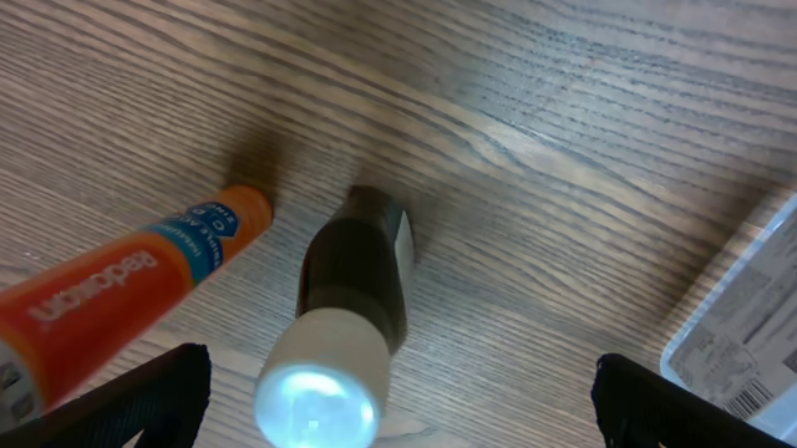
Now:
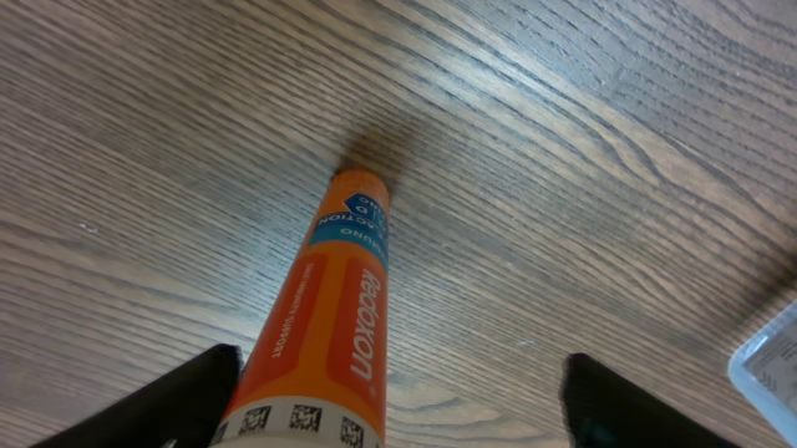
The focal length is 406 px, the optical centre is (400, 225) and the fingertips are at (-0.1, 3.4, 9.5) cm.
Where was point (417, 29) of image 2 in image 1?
[267, 57]
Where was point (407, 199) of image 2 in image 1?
[289, 210]
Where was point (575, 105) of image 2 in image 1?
[422, 106]
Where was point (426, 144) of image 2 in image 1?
[294, 158]
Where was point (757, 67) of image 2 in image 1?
[590, 52]
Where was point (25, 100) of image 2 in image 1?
out of view
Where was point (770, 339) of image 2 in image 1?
[690, 331]
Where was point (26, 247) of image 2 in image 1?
out of view
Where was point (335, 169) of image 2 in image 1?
[221, 187]
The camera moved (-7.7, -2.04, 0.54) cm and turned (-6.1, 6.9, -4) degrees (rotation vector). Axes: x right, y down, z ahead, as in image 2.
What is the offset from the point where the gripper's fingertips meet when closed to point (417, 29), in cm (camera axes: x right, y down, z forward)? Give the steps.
Match in image 1: (267, 57)
Lens distortion: small
With the camera's turn undone = (267, 57) rotated by (6.1, -6.9, 4) degrees = (216, -18)
Disparity in x = 216 − 417 = -201 px
Pixels from centre = 216 − 400 = -184 px
Depth = (focal length × move right − pixels from centre × move ahead) / disparity = (406 × (-7.7) − (-184) × 0.54) / (-201) = (-3126.2 − (-99.36)) / (-201) = -3026.84 / (-201) = 15.1 cm
Right of the camera = (x − centre x) × depth / focal length = (417 − 400) × 15.1 / 406 = 0.6 cm
Down from the camera = (y − centre y) × depth / focal length = (29 − 225) × 15.1 / 406 = -7.3 cm
Offset = (right, down, depth) − fingertips = (0.6, -7.3, 15.1) − (-0.1, 3.4, 9.5) = (0.7, -10.7, 5.6) cm
Between the fingers? no
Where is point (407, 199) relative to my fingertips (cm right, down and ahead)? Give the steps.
Match in image 1: (289, 210)
Lens distortion: small
With the camera's turn undone = (289, 210) rotated by (6.1, -6.9, 4) degrees = (236, 155)
Disparity in x = 236 − 407 = -171 px
Pixels from centre = 236 − 400 = -164 px
Depth = (focal length × move right − pixels from centre × move ahead) / disparity = (406 × (-7.7) − (-164) × 0.54) / (-171) = (-3126.2 − (-88.56)) / (-171) = -3037.64 / (-171) = 17.8 cm
Right of the camera = (x − centre x) × depth / focal length = (407 − 400) × 17.8 / 406 = 0.3 cm
Down from the camera = (y − centre y) × depth / focal length = (199 − 225) × 17.8 / 406 = -1.1 cm
Offset = (right, down, depth) − fingertips = (0.3, -1.1, 17.8) − (-0.1, 3.4, 9.5) = (0.4, -4.5, 8.3) cm
Between the fingers? no
